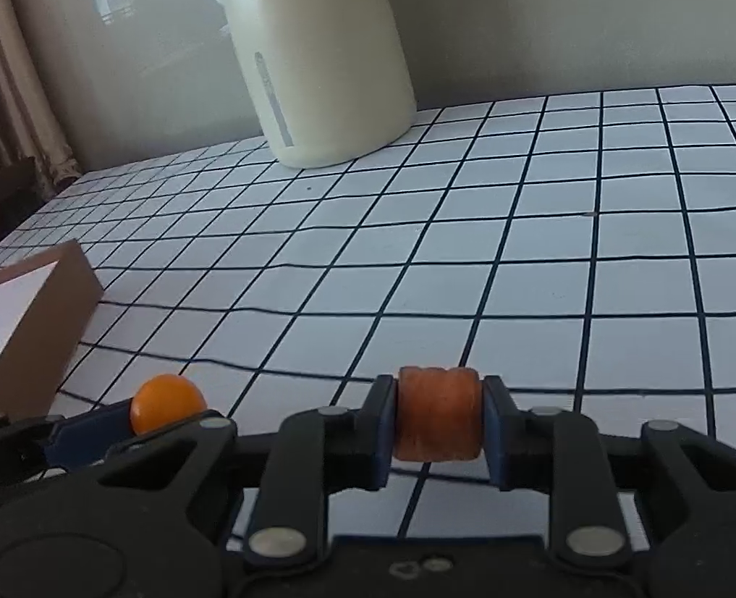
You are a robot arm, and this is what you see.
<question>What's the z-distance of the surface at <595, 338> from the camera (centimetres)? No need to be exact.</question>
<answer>It's 20 cm away.</answer>
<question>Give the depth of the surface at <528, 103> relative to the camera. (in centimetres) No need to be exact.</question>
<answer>41 cm or so.</answer>
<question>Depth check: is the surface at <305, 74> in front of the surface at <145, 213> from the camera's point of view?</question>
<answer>yes</answer>
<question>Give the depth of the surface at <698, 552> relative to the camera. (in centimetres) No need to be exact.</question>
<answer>Depth: 5 cm.</answer>
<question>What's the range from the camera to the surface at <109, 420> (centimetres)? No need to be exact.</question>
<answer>19 cm.</answer>
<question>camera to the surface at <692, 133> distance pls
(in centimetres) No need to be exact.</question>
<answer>It's about 30 cm away.</answer>
